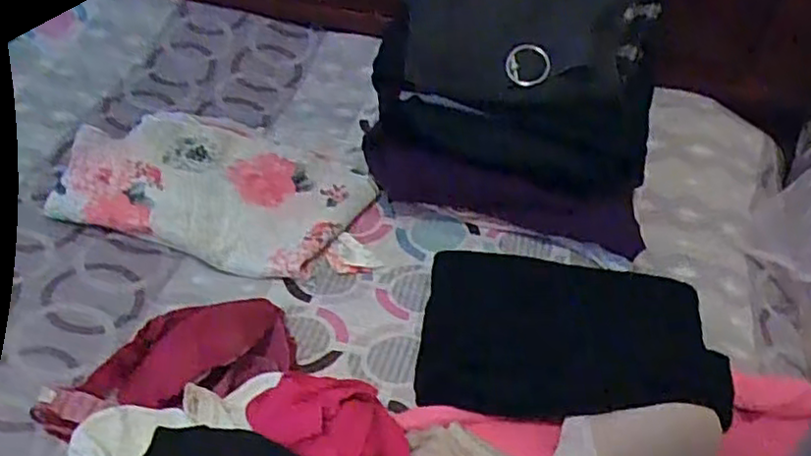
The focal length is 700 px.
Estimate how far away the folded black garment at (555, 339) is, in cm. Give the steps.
Edge pixels: (421, 329), (730, 370)
Actual size ~ 33.5 cm
Size in the image = sqrt((730 - 421)**2 + (370 - 329)**2) = 312 px
Distance from the camera = focal length * actual size / size in the image = 700 * 33.5 / 312 = 75.2 cm
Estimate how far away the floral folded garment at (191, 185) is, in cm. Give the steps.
Edge pixels: (67, 166), (380, 265)
Actual size ~ 41.6 cm
Size in the image = sqrt((380 - 67)**2 + (265 - 166)**2) = 328 px
Distance from the camera = focal length * actual size / size in the image = 700 * 41.6 / 328 = 88.8 cm
